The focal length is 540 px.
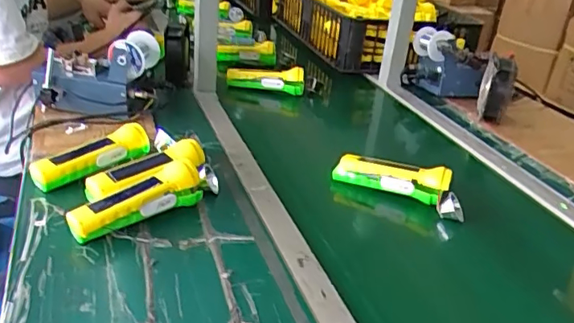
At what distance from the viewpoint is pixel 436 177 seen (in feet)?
2.54

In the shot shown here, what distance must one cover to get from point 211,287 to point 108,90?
0.45 metres

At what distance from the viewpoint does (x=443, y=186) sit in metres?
0.77

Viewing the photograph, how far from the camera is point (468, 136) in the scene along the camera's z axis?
3.397ft

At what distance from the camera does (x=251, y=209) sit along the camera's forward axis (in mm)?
701

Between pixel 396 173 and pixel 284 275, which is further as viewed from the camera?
pixel 396 173

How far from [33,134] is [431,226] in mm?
631

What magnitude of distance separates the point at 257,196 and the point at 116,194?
7.64 inches

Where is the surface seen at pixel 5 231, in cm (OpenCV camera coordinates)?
(-85.1, 21.2, 162.0)

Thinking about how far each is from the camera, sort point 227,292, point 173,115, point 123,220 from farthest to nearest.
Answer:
point 173,115 → point 123,220 → point 227,292

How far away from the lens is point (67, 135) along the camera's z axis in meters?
0.85

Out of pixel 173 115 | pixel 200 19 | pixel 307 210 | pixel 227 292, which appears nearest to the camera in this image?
pixel 227 292

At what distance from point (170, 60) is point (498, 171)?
64.5cm

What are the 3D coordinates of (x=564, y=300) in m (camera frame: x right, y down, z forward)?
(0.386, 0.193, 0.745)

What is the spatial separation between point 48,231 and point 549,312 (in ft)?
2.28

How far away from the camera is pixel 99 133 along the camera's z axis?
0.87m

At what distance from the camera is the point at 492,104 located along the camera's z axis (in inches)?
43.29

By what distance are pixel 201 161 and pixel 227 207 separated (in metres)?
0.08

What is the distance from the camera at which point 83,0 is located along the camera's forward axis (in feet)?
4.13

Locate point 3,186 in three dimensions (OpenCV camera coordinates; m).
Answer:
(-0.634, 0.057, 1.201)

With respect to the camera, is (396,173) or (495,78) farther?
(495,78)

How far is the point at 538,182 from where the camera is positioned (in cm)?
88.5

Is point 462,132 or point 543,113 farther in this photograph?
point 543,113
